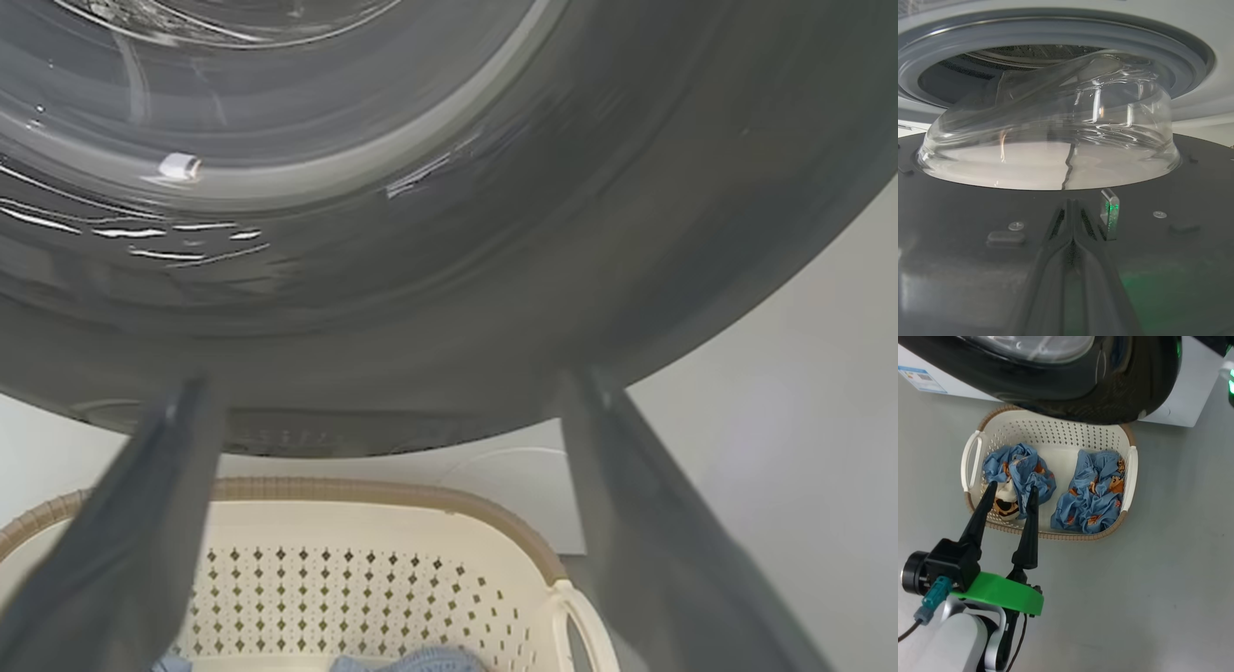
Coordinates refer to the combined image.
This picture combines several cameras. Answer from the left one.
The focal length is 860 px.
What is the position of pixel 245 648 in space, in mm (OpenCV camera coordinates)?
(-117, 177, 508)

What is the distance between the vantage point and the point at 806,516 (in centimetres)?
63.5

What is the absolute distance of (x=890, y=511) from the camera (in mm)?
646

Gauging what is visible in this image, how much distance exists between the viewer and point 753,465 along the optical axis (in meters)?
0.662

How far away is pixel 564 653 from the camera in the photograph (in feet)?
1.359

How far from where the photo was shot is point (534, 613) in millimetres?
439

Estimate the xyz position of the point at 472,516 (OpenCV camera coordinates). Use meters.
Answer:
(0.010, 0.091, 0.454)

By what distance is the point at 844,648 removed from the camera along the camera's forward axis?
56.7 cm

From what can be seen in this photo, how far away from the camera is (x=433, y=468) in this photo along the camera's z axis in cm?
49.2

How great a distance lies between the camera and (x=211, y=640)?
19.74 inches

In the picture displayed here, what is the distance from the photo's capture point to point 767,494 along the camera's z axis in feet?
2.113
